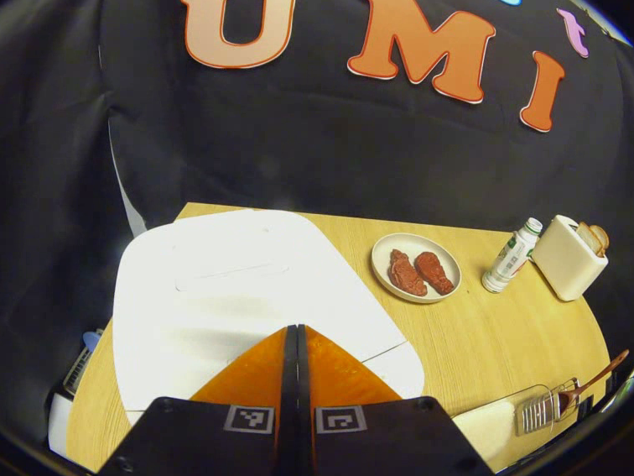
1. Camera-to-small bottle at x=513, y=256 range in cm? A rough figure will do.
43 cm.
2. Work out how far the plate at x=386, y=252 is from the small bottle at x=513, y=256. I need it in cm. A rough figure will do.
27 cm.
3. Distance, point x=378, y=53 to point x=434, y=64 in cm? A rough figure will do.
13 cm.
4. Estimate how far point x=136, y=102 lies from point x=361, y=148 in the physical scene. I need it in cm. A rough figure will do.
62 cm.
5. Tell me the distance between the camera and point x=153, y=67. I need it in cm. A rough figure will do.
45 cm.
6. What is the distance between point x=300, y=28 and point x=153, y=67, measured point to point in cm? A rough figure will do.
40 cm.
